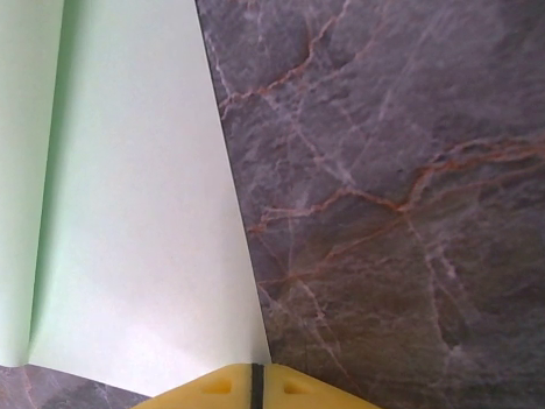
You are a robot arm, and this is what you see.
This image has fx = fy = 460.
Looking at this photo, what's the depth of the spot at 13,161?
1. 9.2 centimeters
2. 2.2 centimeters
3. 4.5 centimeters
1.
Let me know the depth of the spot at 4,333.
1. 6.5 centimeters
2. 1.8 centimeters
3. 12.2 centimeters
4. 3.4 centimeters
3.
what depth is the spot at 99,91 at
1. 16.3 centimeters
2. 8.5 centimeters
2.
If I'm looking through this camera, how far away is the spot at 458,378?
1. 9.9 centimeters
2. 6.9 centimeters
2.
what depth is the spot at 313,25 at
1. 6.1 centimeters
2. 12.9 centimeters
1.
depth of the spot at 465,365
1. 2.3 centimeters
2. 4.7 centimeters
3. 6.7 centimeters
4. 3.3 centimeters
3.
